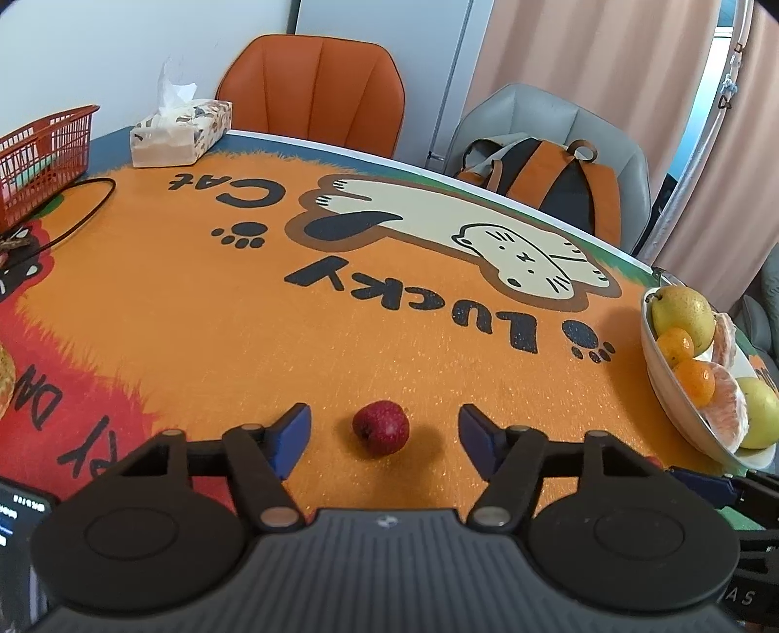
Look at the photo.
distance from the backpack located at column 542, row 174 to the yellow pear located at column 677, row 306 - 19 in.
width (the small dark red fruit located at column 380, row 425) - 1 in.
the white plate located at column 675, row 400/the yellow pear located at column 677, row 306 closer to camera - The white plate.
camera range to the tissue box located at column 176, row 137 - 12 in.
